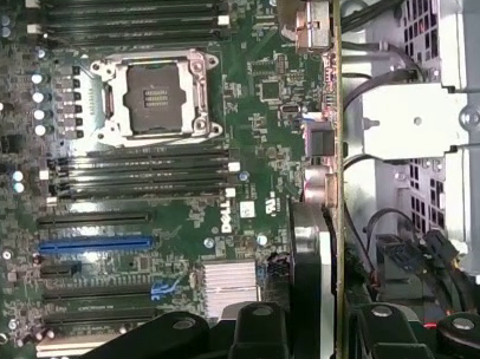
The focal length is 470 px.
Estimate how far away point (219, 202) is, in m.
0.38
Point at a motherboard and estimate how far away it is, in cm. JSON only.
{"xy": [141, 157], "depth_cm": 37.7}
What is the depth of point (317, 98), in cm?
38.3
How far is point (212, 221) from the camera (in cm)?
38.3
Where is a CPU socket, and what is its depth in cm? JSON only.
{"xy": [156, 90], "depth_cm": 37.5}
